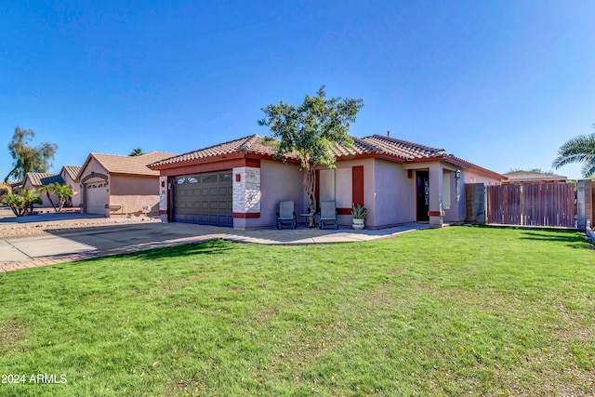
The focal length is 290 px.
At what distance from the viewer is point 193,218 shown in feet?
49.6

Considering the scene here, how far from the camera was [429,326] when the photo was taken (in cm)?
327

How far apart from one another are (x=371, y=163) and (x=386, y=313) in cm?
893

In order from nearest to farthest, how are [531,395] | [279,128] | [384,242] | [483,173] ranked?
[531,395] → [384,242] → [279,128] → [483,173]

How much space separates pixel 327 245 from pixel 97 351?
19.8ft

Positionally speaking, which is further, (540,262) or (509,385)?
(540,262)

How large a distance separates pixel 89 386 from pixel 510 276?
5.92 metres

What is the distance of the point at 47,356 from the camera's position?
2.78 metres

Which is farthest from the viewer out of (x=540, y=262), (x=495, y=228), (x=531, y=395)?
(x=495, y=228)

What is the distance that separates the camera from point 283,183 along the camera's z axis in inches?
525

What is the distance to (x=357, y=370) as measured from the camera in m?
2.54

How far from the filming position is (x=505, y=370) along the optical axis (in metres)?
2.51

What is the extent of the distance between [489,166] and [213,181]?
21482 mm

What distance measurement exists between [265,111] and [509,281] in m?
8.67

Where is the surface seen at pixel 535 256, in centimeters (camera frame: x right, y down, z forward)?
(529, 128, 646)

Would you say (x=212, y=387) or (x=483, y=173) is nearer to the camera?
(x=212, y=387)

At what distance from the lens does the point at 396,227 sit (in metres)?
12.6

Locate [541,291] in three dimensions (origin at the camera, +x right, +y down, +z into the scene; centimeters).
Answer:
(354, 135, 422)

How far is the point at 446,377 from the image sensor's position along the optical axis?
2.44m

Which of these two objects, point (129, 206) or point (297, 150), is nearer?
point (297, 150)

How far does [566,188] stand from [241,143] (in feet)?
46.8

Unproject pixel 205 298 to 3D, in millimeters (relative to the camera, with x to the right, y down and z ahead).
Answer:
(-1317, 1444, 4188)

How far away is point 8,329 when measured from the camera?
11.0 feet
